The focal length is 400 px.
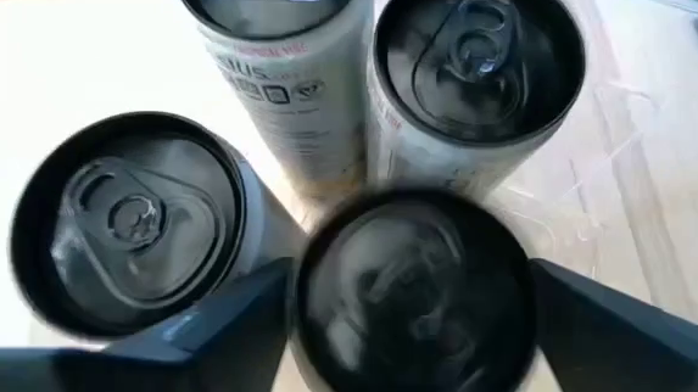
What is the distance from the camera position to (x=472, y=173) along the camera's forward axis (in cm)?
12.0

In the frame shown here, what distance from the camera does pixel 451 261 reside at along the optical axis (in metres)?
0.098

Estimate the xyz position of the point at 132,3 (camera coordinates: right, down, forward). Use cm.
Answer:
(-16.3, -14.5, 30.3)

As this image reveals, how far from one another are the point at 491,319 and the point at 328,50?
8.6 cm

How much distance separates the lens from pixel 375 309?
0.096 metres

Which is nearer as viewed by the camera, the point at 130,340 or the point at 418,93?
the point at 130,340

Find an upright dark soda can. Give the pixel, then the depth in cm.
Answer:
[413,304], 9.5 cm

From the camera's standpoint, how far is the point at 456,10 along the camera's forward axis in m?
0.112

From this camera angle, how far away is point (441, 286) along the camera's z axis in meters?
0.096

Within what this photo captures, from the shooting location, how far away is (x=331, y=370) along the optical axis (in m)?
0.093

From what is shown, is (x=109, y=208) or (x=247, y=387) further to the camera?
(x=109, y=208)

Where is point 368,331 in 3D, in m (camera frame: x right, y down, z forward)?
(0.005, 0.033, 0.095)

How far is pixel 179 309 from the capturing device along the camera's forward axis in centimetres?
9.1

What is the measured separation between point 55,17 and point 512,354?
0.374 m

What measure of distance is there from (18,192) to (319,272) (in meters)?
0.266

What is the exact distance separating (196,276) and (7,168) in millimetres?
262

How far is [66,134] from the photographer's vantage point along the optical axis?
0.274 m
